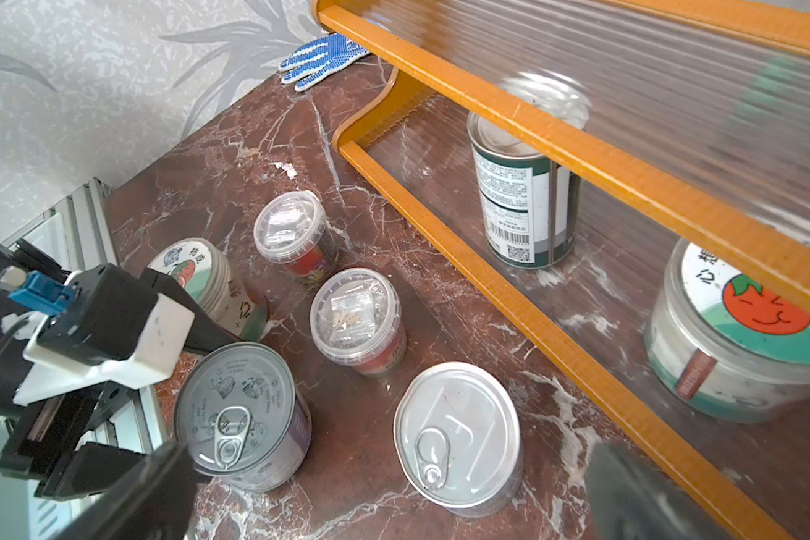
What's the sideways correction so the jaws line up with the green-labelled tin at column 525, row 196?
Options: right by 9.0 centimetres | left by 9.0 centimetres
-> right by 9.0 centimetres
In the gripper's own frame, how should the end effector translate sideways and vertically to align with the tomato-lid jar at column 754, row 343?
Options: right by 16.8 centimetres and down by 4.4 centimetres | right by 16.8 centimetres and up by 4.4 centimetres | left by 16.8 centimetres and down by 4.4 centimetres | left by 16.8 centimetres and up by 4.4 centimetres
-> right by 16.8 centimetres and down by 4.4 centimetres
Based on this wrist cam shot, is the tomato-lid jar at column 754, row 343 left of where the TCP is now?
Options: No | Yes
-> No
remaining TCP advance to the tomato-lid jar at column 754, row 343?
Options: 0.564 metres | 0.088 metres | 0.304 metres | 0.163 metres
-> 0.088 metres
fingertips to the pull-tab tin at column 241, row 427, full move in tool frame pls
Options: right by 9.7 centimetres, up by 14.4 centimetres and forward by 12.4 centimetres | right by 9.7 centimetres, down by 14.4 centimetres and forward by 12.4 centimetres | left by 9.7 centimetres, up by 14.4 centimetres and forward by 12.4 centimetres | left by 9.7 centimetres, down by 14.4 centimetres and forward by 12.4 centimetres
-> left by 9.7 centimetres, down by 14.4 centimetres and forward by 12.4 centimetres
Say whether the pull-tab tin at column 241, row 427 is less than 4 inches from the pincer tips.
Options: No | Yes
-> No
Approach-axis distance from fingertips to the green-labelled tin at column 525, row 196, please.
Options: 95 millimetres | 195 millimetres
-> 195 millimetres
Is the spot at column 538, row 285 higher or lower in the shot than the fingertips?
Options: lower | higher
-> higher
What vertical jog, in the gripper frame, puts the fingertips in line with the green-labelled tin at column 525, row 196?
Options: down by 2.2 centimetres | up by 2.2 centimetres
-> down by 2.2 centimetres
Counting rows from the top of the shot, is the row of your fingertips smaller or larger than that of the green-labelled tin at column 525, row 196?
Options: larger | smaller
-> larger
